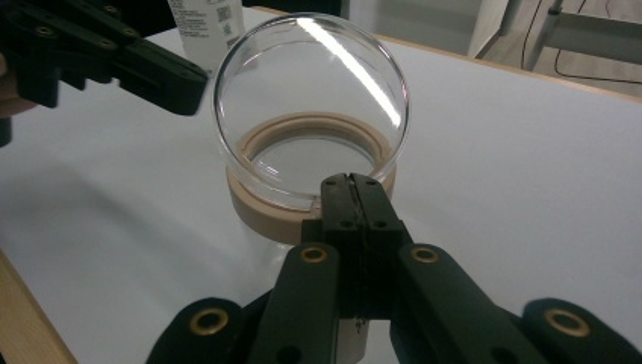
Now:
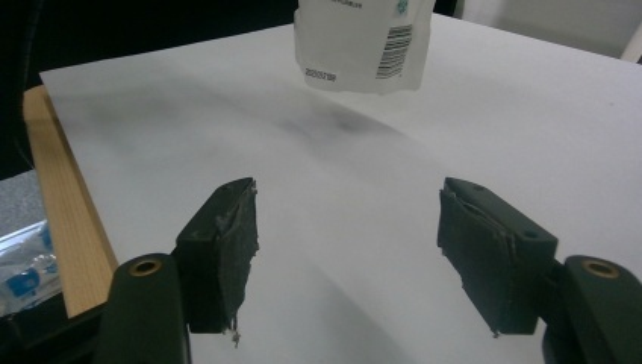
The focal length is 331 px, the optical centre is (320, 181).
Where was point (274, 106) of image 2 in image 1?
[114, 115]
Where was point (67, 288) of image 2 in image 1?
out of view
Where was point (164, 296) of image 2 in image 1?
on the gripper
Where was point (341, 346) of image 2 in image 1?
[126, 245]
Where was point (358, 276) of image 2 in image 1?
[145, 211]
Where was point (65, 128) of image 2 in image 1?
out of view
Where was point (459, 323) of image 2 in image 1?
[196, 223]
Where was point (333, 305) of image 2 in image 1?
[126, 227]
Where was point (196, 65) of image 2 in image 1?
hidden
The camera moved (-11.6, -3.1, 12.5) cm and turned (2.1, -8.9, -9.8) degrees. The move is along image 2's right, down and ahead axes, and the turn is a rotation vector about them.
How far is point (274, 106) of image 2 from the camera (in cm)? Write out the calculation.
Same point in image 1: (114, 115)
Lens distortion: small
With the camera's turn undone = (114, 115) rotated by (-2.1, 8.9, 9.8) degrees = (192, 105)
Disparity in x = 192 - 274 = -82 px
Pixels from centre = 192 - 320 = -128 px
Depth = (focal length * move right - pixels from centre * move ahead) / disparity = (331 * (-11.6) - (-128) * 12.5) / (-82) = (-3839.6 - (-1600)) / (-82) = -2239.6 / (-82) = 27.3 cm
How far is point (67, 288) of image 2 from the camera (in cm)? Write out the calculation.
Same point in image 1: out of view, so can't triangulate
Depth by eye ~ 14.9 cm
